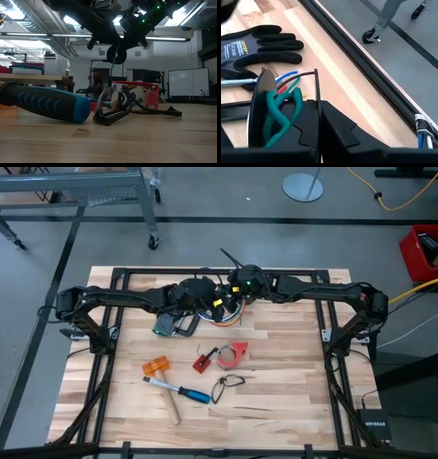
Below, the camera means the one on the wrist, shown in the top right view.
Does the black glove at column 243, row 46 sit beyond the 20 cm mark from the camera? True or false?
True
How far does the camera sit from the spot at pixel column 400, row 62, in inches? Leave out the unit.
59.4
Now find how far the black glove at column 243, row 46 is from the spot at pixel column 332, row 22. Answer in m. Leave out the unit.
0.194
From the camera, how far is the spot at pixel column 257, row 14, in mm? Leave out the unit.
421
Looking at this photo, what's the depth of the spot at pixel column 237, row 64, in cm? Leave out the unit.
31.9
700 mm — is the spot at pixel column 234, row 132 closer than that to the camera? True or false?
True
